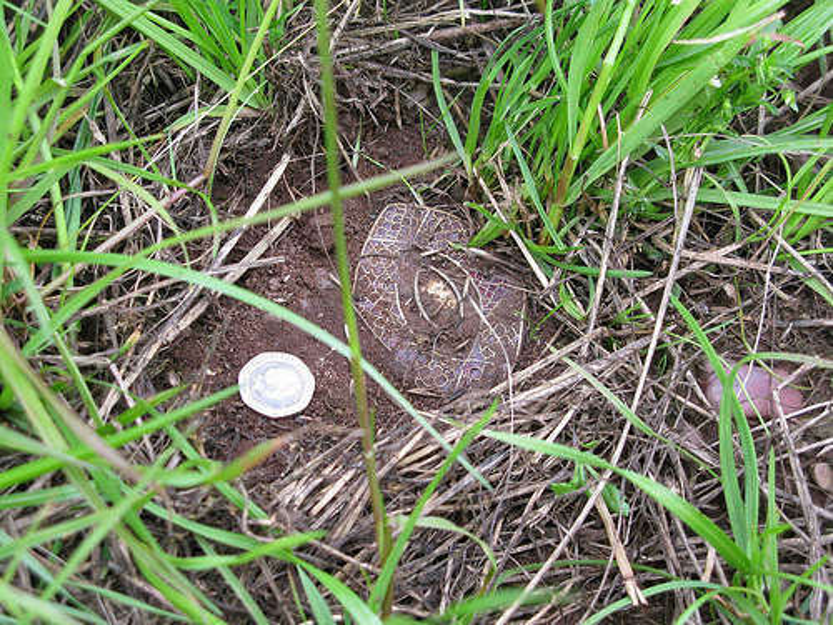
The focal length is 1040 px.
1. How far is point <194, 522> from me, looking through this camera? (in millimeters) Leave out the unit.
260
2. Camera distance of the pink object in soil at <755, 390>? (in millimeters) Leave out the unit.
300
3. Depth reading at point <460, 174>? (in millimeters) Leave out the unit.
316
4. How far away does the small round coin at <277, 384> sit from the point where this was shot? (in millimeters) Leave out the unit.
289
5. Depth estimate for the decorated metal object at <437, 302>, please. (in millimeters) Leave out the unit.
308
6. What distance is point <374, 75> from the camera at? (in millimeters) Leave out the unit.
318
